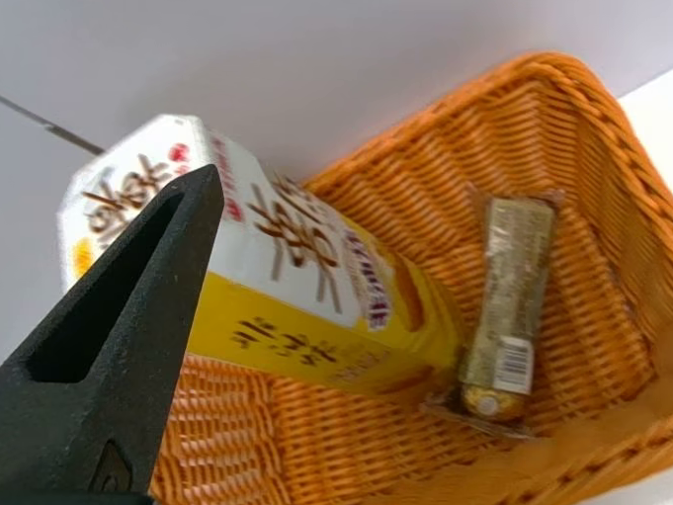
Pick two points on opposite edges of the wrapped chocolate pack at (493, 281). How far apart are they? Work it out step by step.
True size: about 11.6 cm
Endpoints: (476, 427), (503, 198)
Apparent size = sqrt((503 - 476)^2 + (427 - 198)^2) = 231 px
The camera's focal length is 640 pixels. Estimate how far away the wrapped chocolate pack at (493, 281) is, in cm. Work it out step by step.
Distance = focal length * true size / apparent size = 640 * 11.6 / 231 = 32.1 cm
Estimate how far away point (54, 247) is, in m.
0.350
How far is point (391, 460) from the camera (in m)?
0.352
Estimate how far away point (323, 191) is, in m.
0.352
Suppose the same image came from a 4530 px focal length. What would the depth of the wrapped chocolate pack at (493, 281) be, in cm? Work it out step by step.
Distance = focal length * true size / apparent size = 4530 * 11.6 / 231 = 227.5 cm
